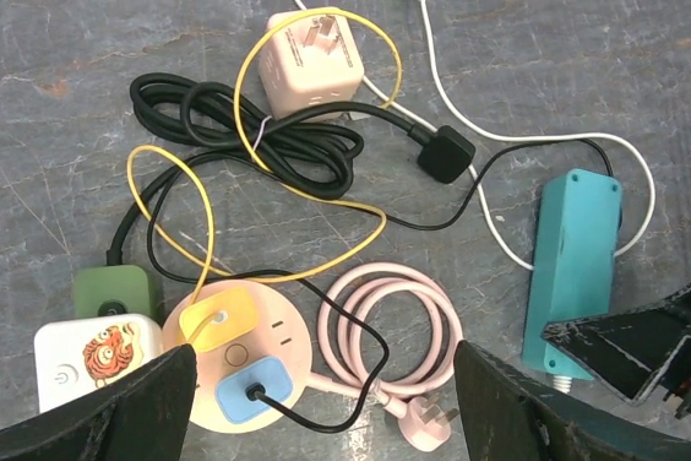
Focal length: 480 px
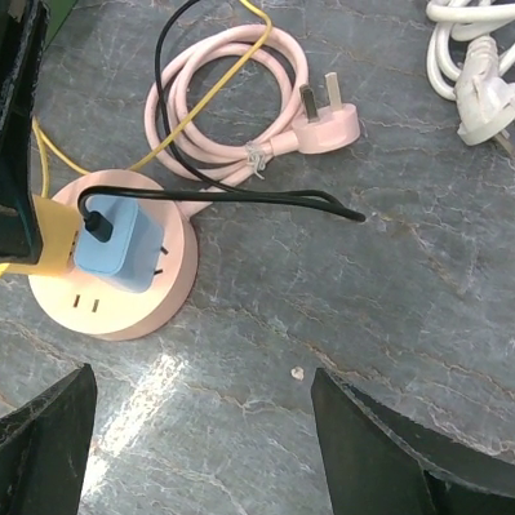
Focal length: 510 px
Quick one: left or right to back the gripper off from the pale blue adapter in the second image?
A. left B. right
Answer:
B. right
